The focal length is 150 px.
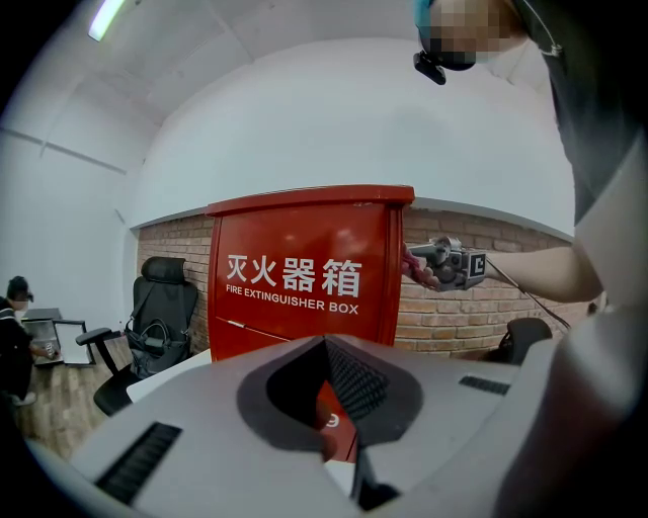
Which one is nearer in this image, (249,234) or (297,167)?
(249,234)

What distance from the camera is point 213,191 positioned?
0.64 m

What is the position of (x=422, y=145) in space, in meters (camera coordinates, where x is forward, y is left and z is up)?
(0.455, -0.389, 0.454)

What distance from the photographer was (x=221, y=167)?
64.0 cm

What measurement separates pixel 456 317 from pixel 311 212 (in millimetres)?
766

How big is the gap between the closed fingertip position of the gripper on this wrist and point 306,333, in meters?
0.11

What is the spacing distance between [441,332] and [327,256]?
0.71 m

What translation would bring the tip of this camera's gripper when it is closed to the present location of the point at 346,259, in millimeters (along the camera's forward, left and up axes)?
(77, -20, 54)

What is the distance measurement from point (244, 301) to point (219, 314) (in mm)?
78

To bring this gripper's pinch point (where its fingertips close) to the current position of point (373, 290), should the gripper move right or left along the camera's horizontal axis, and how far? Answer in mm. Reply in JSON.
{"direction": "right", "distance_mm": 52}

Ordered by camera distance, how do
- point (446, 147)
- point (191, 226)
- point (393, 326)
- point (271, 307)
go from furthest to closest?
point (191, 226)
point (446, 147)
point (271, 307)
point (393, 326)

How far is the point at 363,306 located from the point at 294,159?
62.7cm

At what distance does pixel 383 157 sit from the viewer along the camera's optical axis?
1.597 ft

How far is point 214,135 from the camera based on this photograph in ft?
2.23

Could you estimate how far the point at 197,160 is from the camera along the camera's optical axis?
27.28 inches

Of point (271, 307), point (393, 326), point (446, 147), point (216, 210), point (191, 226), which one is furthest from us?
point (191, 226)

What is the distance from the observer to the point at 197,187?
67.3cm

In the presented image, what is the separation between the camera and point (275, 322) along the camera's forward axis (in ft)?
0.70

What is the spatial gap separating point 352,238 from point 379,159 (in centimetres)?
49.2

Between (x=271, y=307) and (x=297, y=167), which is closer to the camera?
(x=271, y=307)

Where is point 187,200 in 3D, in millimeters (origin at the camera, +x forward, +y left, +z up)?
(690, 799, 349)

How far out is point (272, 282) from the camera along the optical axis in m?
0.21

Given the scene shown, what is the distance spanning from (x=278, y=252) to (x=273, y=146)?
64.5 centimetres

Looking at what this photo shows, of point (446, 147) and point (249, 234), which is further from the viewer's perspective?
point (446, 147)

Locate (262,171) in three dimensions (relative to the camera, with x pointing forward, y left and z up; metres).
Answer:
(0.584, 0.265, 0.386)

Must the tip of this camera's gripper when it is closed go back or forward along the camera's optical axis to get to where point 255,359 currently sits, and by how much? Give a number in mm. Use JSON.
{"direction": "back", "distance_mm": 38}

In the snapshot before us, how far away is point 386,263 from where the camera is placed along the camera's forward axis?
17.6cm
